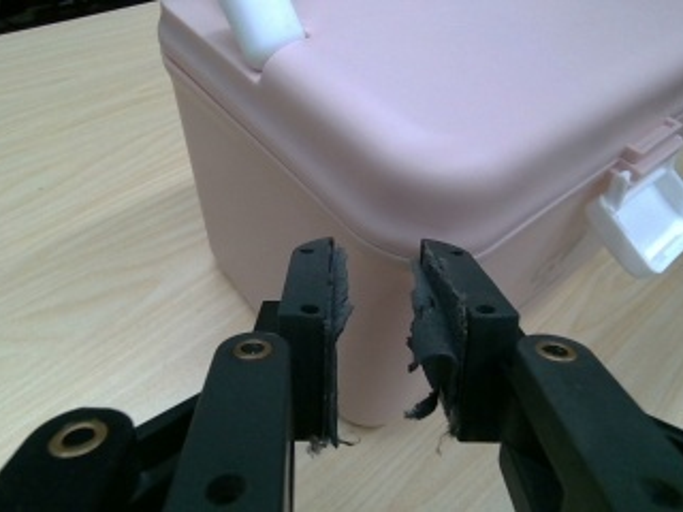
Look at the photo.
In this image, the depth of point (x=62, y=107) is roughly 36.5 cm.
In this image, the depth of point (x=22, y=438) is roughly 19.9 cm.
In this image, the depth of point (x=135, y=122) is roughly 35.8 cm.
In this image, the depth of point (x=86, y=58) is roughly 41.8 cm.
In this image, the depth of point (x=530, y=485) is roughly 6.8 cm.
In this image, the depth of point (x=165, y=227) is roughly 28.8 cm.
